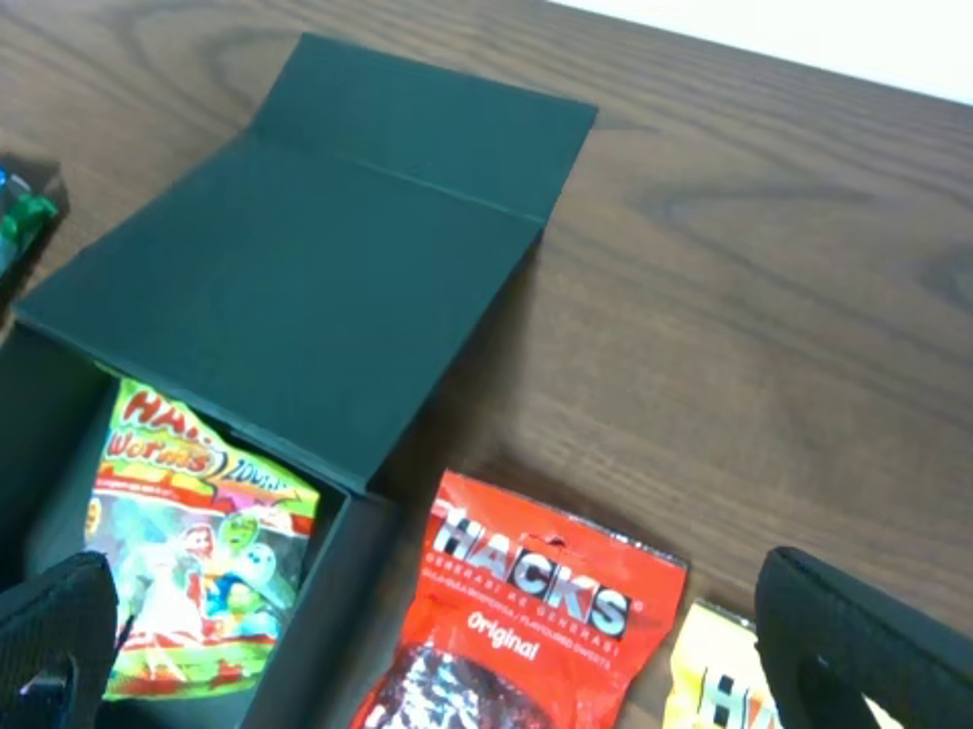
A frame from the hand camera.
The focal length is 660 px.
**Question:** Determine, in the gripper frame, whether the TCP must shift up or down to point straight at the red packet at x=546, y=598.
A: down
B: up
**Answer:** A

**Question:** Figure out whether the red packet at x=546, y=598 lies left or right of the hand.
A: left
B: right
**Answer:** B

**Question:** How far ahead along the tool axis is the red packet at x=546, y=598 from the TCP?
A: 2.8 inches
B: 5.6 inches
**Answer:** B

